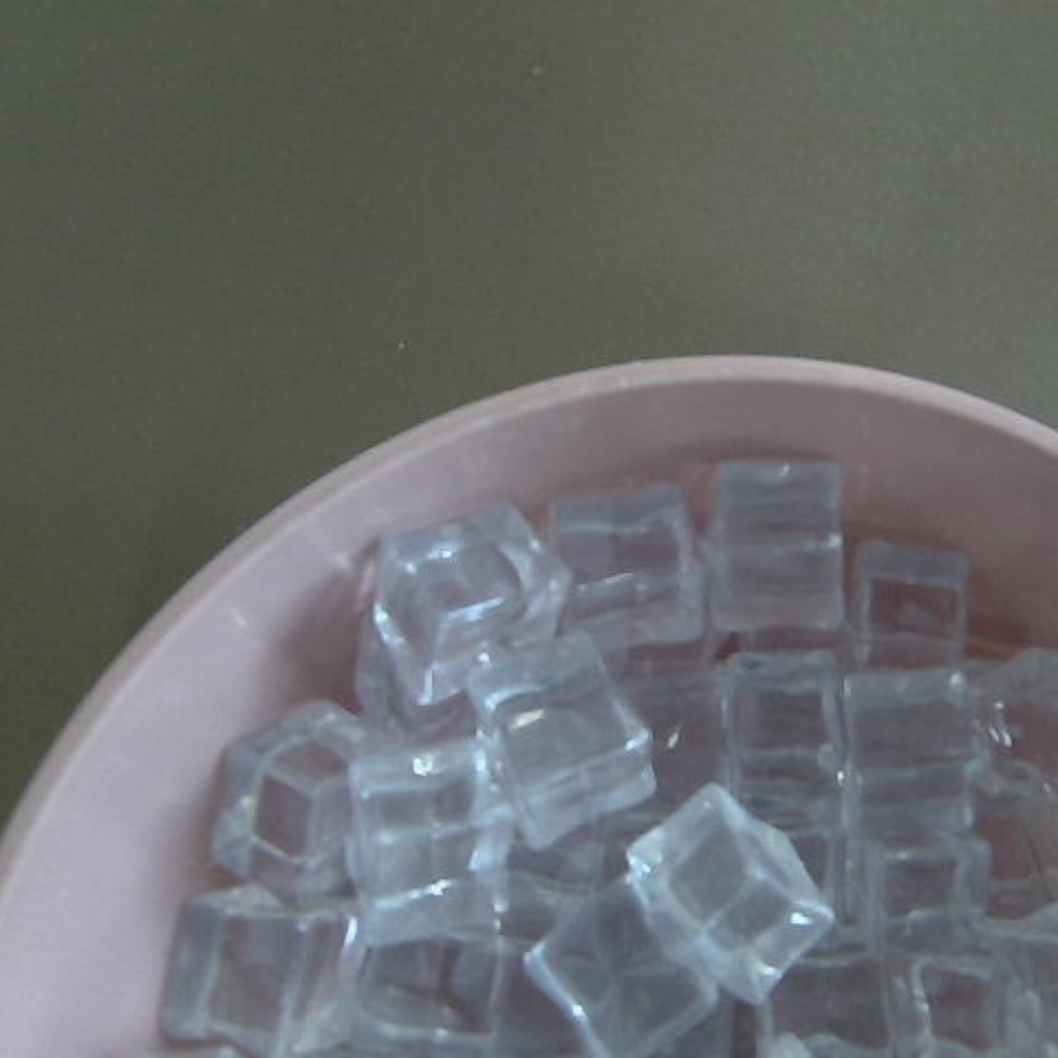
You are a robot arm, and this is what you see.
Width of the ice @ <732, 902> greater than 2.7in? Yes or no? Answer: no
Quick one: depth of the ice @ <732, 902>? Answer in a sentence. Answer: Along the camera's viewing axis, the ice @ <732, 902> is 6in out.
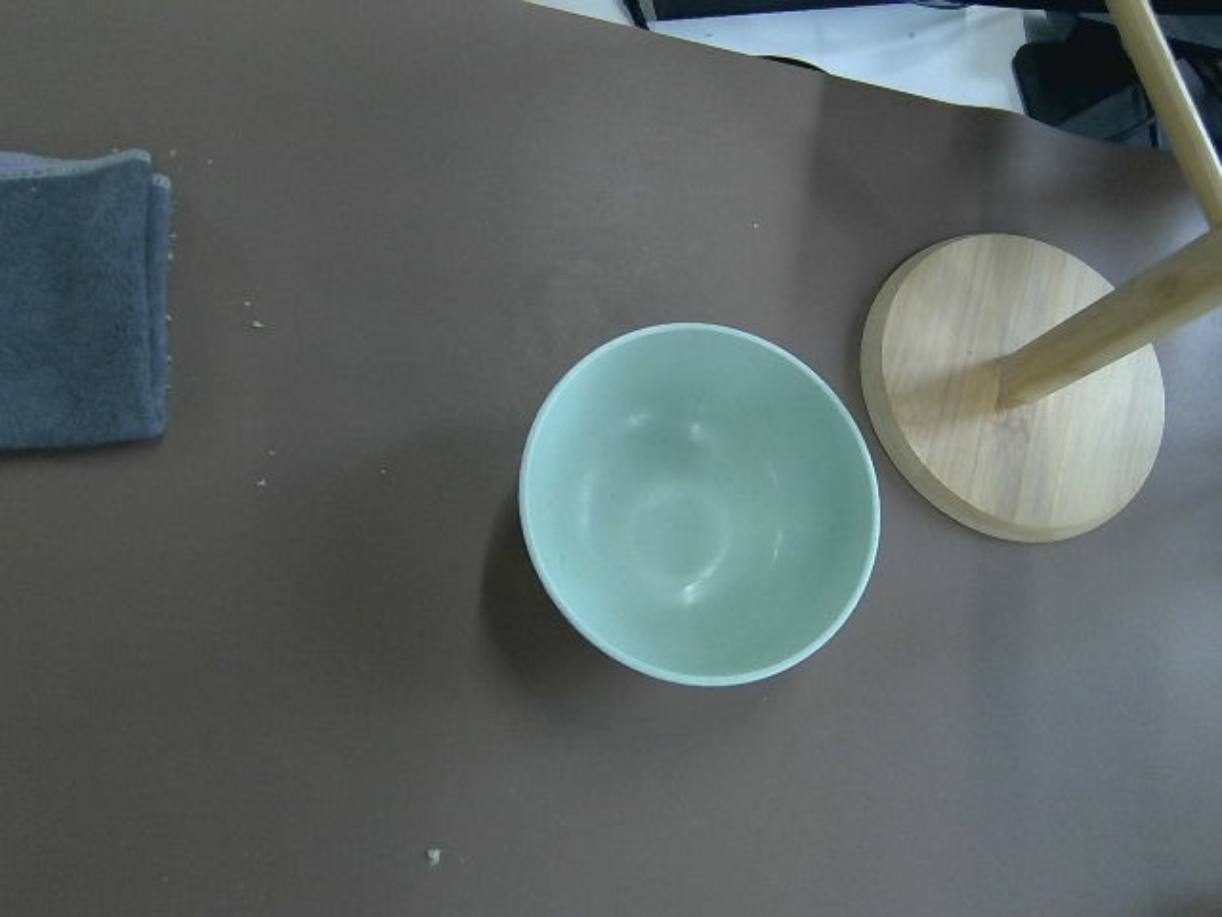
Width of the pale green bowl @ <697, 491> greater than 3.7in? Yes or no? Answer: yes
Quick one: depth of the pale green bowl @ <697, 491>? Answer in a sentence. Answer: Along the camera's viewing axis, the pale green bowl @ <697, 491> is 14in out.
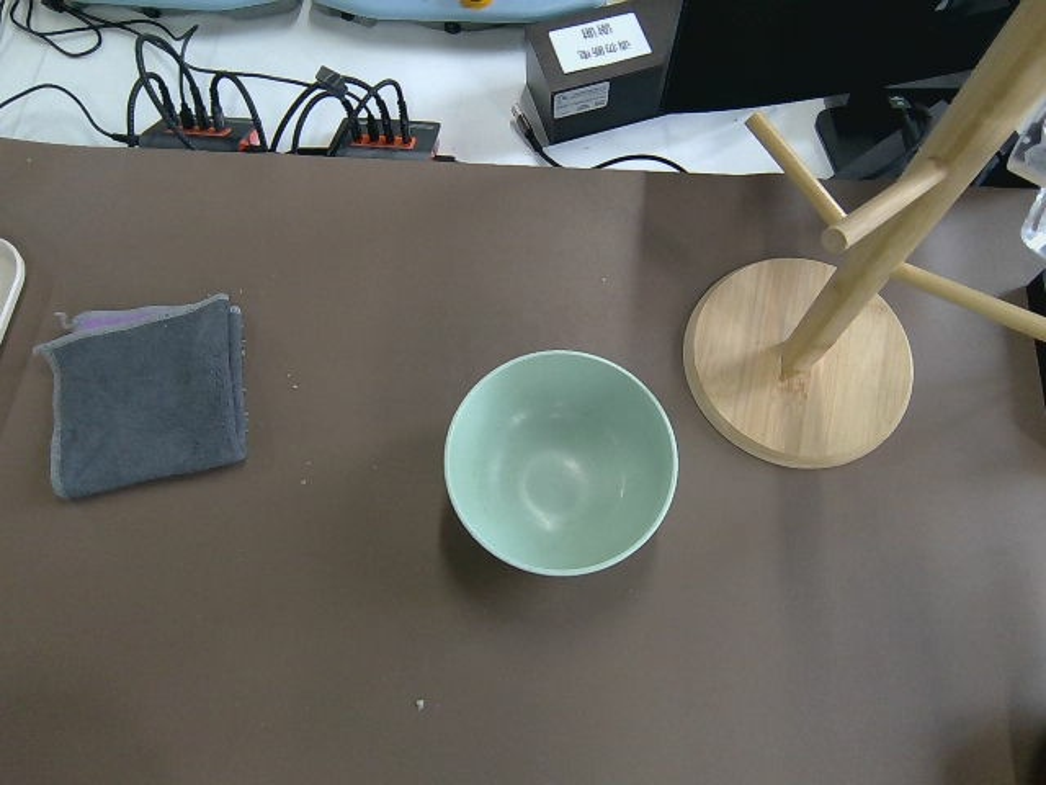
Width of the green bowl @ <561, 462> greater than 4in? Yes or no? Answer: yes
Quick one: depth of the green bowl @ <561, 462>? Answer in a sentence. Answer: Along the camera's viewing axis, the green bowl @ <561, 462> is 19in out.
